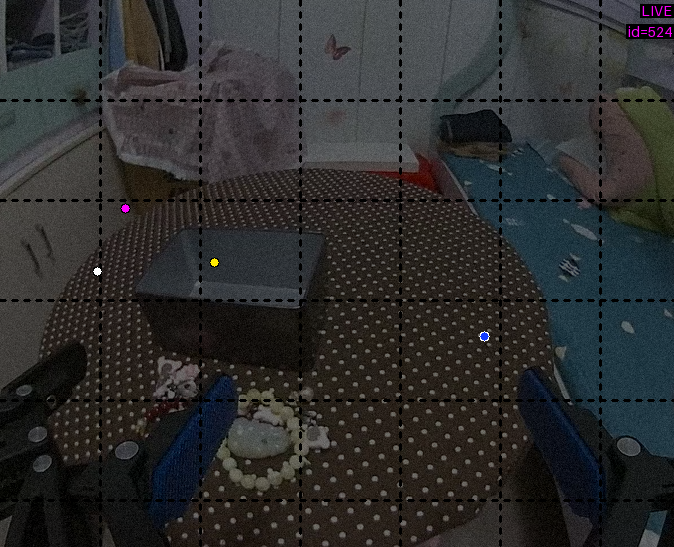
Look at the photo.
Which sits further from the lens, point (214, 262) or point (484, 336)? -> point (214, 262)
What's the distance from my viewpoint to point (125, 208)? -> 44.1 inches
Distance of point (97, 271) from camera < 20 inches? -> yep
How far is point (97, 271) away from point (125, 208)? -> 36.1 inches
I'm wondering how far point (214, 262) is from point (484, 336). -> 10.4 inches
